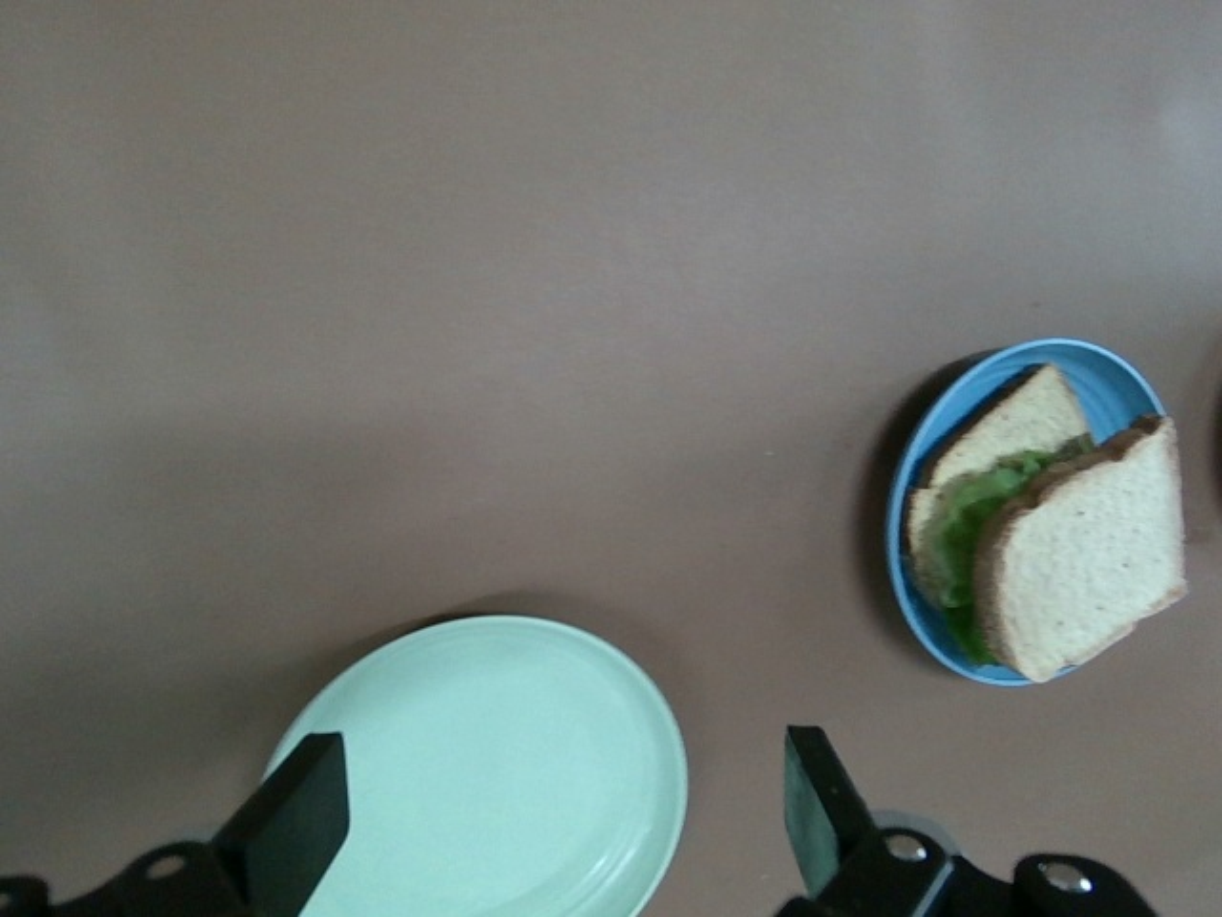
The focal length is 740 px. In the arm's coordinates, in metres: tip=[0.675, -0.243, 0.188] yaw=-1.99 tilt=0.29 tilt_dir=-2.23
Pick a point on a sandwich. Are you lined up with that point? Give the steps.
Sandwich: at (1068, 553)
Where the gripper would land: (480, 538)
Gap right in the picture ≈ 0.305 m
Gap up in the picture ≈ -0.026 m
Picture right, in the arm's axes = (cos(yaw), sin(yaw)) = (cos(-1.99), sin(-1.99)) = (-0.407, -0.913)
Picture up, in the arm's axes = (-sin(yaw), cos(yaw)) = (0.913, -0.407)
Move = gap right * picture right + gap up * picture up = 0.305 * (-0.407, -0.913) + (-0.026) * (0.913, -0.407) = (-0.148, -0.268) m
Goal = tip + move = (0.675, -0.243) + (-0.148, -0.268) = (0.527, -0.511) m
Distance to move = sqrt((-0.148)^2 + (-0.268)^2) = 0.306 m
Lined up (within 0.02 m)? 0.306 >= 0.02, so no
